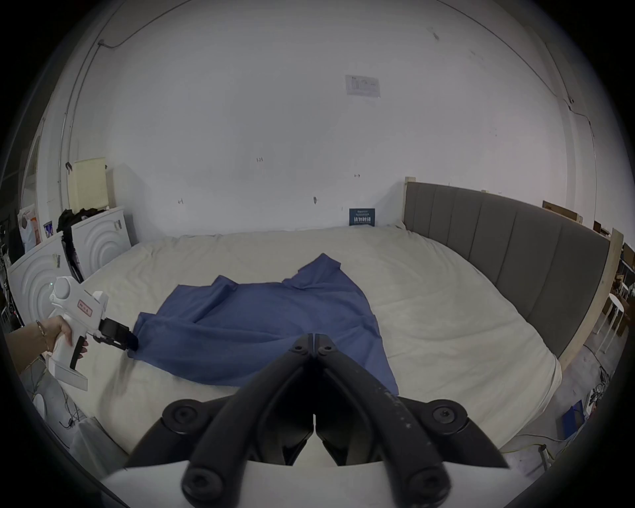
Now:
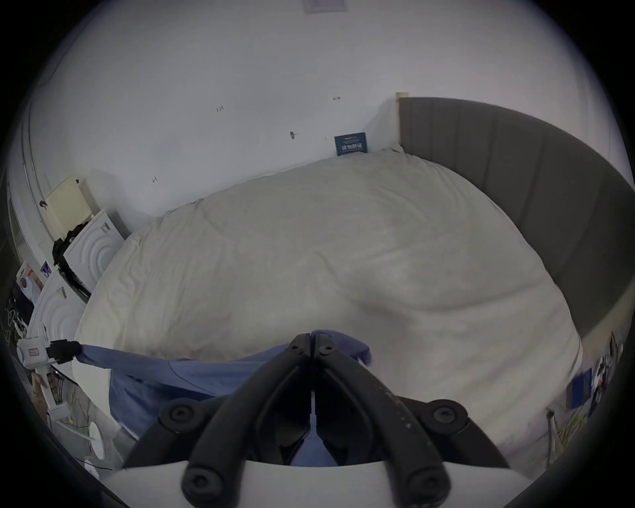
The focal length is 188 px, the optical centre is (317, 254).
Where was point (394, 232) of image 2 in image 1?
[398, 288]
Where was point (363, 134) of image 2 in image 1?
[373, 210]
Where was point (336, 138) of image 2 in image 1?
[351, 210]
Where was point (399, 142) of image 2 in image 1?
[402, 220]
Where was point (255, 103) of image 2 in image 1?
[290, 163]
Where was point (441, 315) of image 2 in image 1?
[436, 343]
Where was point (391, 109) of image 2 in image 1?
[399, 191]
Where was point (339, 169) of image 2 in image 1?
[351, 236]
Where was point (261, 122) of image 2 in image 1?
[291, 182]
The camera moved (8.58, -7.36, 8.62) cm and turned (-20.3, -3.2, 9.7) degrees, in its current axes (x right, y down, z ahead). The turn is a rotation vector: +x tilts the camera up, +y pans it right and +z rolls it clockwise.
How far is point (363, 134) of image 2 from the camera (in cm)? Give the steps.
Same point in image 1: (373, 210)
Lens distortion: too large to triangulate
Depth by eye ≈ 90.3 cm
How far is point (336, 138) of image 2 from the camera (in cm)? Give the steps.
Same point in image 1: (351, 210)
Lens distortion: too large to triangulate
Depth by eye ≈ 91.5 cm
